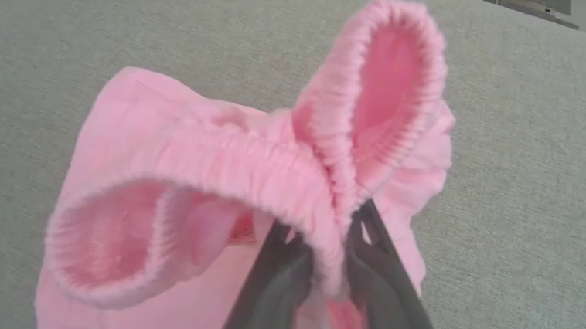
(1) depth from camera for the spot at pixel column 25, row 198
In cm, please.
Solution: roughly 24.0 centimetres
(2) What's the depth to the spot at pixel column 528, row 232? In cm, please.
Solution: roughly 22.6 centimetres
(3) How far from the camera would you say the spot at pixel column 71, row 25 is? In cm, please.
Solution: roughly 29.1 centimetres
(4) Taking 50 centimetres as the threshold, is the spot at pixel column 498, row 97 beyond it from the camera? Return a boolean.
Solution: false
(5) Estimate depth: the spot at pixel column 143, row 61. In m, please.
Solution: roughly 0.276 metres
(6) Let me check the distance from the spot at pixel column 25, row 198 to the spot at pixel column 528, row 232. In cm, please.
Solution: roughly 30.9 centimetres
